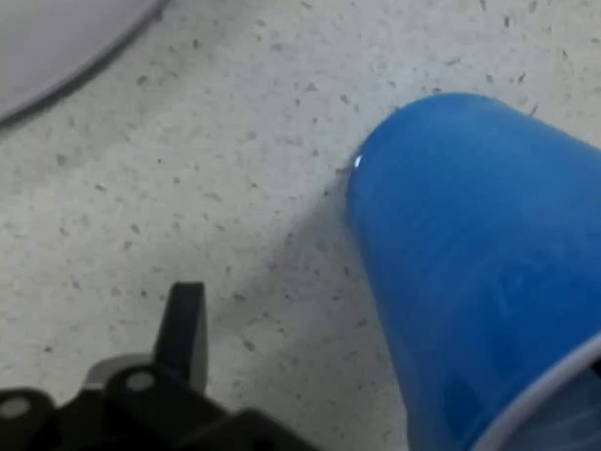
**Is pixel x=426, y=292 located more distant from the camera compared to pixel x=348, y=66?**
No.

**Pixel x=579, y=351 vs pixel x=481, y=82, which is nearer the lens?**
Pixel x=579, y=351 sits closer.

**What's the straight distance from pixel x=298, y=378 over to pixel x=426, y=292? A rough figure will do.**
Somewhere around 113mm.

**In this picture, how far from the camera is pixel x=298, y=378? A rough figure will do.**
The depth is 241mm.

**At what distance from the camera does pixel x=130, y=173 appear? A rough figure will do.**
Around 192mm.

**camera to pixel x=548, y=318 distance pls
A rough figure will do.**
111mm or so.

